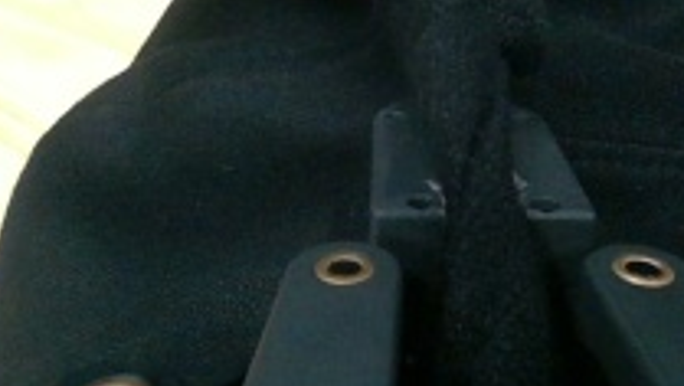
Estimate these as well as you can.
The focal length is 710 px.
[request] how far apart the surface at <626, 289> and the surface at <358, 286>
[reply] 1 inch
[request] how far apart the surface at <486, 338> and the surface at <528, 171>
[reply] 1 inch
[request] Distance of the surface at <626, 289> from the lens?
[reply] 3 inches
[request] In this picture, how far from the camera is the surface at <486, 338>?
[reply] 3 inches
[request] Are the camera and the surface at <358, 286> separated by more than 1.3 inches?
[reply] yes
[request] Can you tell if the surface at <338, 377> is closer to the camera than the surface at <558, 256>?
[reply] yes
